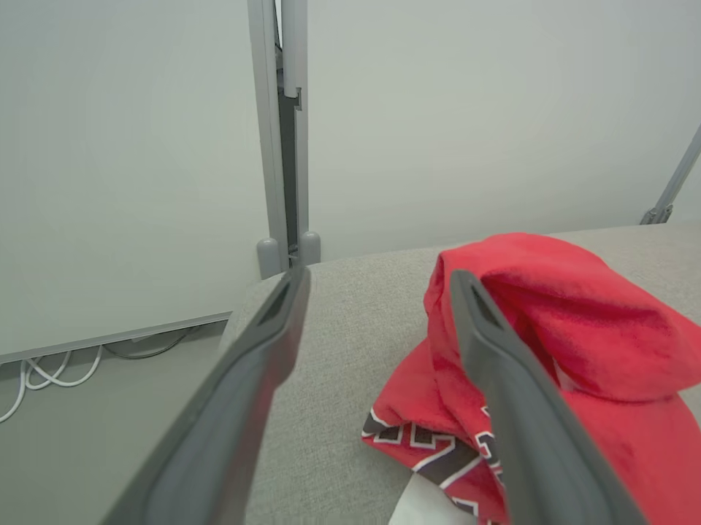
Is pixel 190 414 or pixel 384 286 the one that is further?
pixel 384 286

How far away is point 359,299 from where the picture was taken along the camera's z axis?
36.7cm

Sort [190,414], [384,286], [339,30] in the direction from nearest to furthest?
[190,414] < [384,286] < [339,30]

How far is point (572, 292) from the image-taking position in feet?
0.497

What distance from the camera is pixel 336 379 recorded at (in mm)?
289

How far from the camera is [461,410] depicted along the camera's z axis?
0.175 m

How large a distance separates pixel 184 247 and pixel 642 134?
1.023 metres

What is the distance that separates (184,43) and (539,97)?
600 mm

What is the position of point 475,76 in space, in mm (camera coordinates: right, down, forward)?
(212, -321, 589)

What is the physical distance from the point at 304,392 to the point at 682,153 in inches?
45.24

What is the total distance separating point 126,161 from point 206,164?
0.103 metres

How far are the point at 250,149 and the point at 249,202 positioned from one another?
9.1cm

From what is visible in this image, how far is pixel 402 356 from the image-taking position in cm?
29.9

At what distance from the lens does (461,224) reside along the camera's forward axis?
789 millimetres

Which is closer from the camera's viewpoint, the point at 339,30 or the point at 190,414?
the point at 190,414

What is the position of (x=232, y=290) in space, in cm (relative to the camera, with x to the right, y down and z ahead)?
(-22.7, 5.4, 71.4)

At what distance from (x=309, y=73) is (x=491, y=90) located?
1.057 ft

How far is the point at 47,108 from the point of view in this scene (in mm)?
461

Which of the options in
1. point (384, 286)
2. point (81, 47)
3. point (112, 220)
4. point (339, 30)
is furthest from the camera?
point (112, 220)

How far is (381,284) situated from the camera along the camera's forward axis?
0.388 m

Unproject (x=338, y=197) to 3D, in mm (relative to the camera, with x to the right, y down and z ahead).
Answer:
(-22, -120, 667)

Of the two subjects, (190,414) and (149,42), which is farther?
(149,42)

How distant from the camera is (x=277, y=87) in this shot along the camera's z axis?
1.742ft
